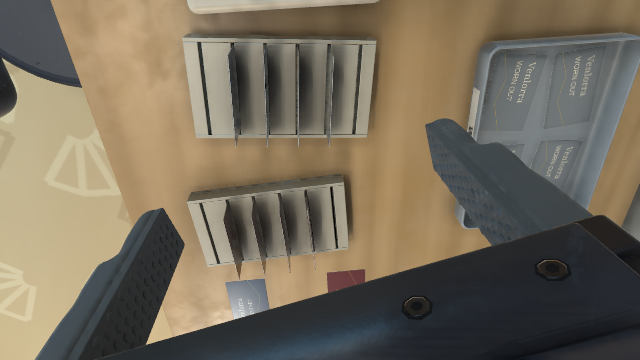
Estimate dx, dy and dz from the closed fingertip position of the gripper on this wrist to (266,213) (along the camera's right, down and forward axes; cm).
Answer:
(-5.4, 3.6, 30.0)

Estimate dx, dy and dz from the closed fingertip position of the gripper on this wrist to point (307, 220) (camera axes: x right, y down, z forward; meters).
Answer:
(-0.006, 0.046, 0.310)

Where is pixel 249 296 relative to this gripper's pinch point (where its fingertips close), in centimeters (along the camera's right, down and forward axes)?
(-9.1, 16.2, 39.4)

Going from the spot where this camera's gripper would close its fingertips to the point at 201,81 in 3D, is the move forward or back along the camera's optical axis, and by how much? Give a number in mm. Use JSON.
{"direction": "forward", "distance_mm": 218}

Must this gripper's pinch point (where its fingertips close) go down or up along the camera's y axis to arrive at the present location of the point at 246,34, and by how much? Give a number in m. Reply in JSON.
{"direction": "up", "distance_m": 0.143}

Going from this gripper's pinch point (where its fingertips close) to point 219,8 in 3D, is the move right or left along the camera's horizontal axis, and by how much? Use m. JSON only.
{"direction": "left", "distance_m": 0.077}

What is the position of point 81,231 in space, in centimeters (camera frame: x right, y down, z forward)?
(-87.1, 18.8, 141.9)

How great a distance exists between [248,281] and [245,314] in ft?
0.21

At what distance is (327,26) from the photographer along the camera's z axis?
1.242 ft

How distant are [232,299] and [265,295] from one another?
1.84 inches

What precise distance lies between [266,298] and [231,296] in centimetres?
4.9

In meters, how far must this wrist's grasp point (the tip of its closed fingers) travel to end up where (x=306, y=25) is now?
0.27

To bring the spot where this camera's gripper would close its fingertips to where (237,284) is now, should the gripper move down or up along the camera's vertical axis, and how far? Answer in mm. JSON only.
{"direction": "down", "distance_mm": 141}

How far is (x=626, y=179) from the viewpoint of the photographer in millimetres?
501

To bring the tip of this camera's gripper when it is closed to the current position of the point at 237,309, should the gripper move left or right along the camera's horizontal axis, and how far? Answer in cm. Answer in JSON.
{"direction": "left", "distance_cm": 11.0}

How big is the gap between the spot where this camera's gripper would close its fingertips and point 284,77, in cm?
24.6

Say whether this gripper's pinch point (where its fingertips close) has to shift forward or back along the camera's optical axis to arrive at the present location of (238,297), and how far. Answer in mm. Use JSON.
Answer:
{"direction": "forward", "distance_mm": 393}

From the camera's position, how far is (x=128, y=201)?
1.504 ft

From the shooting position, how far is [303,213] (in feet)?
1.51

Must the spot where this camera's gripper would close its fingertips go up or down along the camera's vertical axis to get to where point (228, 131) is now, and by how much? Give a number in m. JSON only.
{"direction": "up", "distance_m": 0.053}
